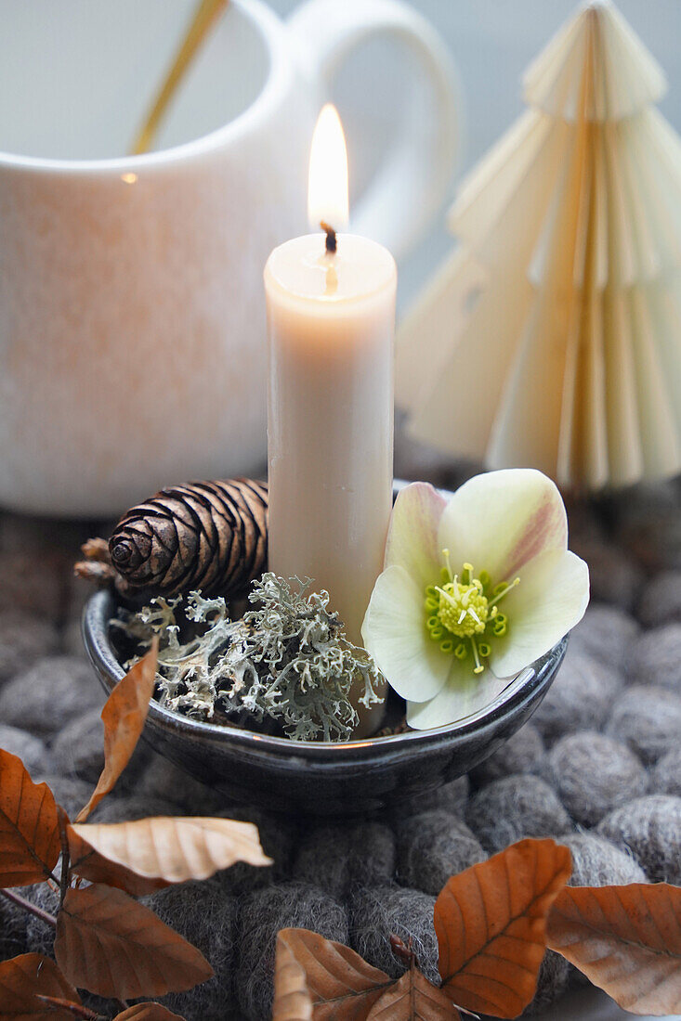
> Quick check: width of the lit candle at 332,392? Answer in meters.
The lit candle at 332,392 has a width of 0.02m.
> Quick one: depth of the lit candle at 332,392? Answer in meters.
Seen from the camera, the lit candle at 332,392 lies at a depth of 0.26m.
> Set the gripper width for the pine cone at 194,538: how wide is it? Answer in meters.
The width of the pine cone at 194,538 is 0.02m.
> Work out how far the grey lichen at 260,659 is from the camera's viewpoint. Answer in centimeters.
Looking through the camera, the grey lichen at 260,659 is about 27cm away.
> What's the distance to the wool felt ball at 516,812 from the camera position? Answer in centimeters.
The wool felt ball at 516,812 lies at roughly 31cm from the camera.
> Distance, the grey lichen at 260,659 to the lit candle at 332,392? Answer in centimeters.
The real-world distance between the grey lichen at 260,659 and the lit candle at 332,392 is approximately 5cm.
